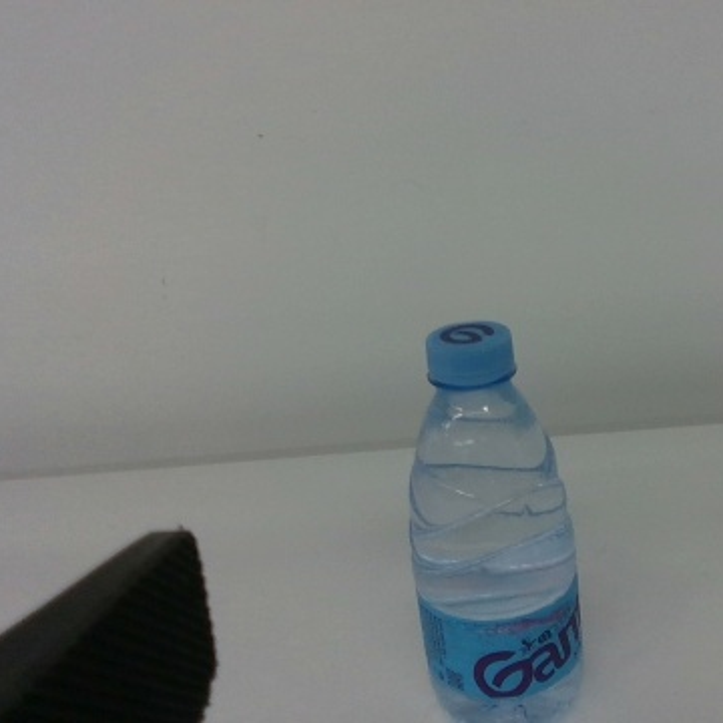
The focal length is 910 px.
Centering the tool tip on the bottle calls for a sideways translation of 1 centimetre left.
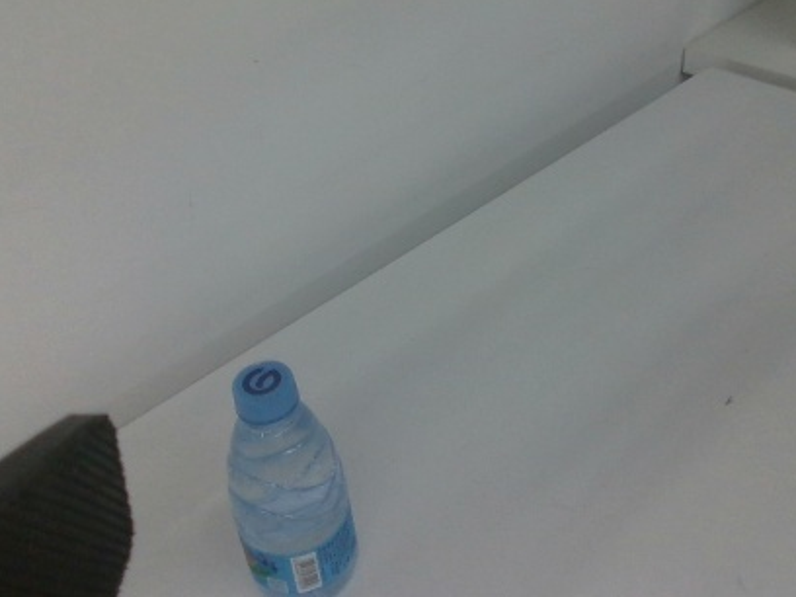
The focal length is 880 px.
Centering the tool tip on the bottle calls for a sideways translation of 8 centimetres left.
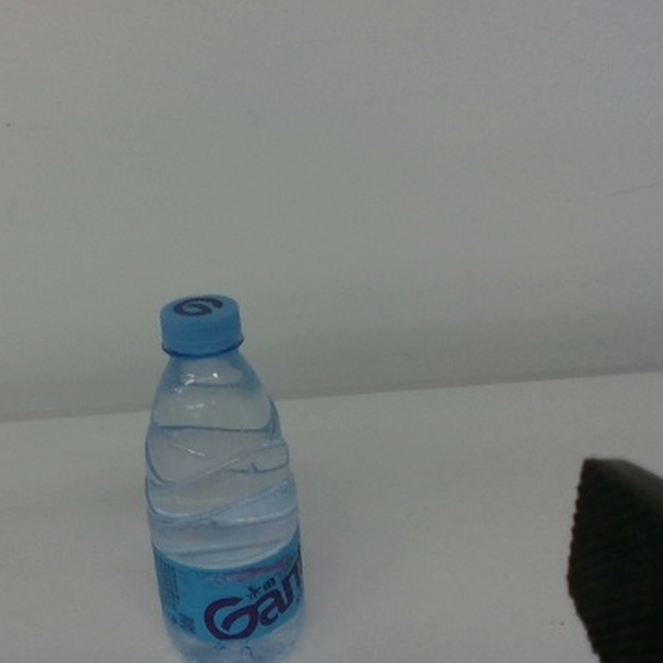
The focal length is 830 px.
Centering the tool tip on the bottle calls for a sideways translation of 1 centimetre left.
